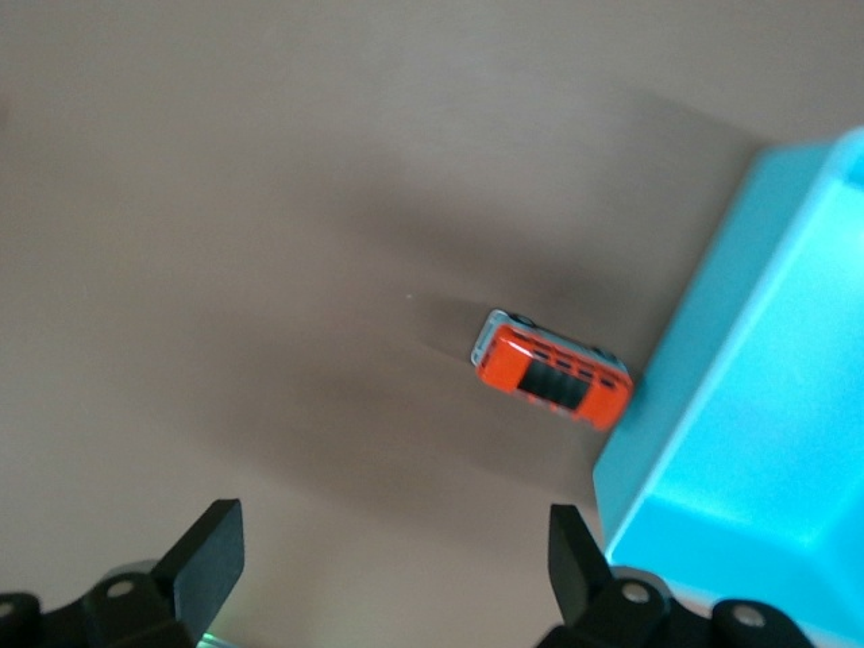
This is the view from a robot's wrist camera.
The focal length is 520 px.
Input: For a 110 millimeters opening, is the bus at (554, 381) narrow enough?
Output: yep
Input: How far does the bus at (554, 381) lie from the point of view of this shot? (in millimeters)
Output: 381 millimeters
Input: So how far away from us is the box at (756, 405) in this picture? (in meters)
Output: 0.430 meters
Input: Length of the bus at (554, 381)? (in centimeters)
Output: 12.3 centimeters
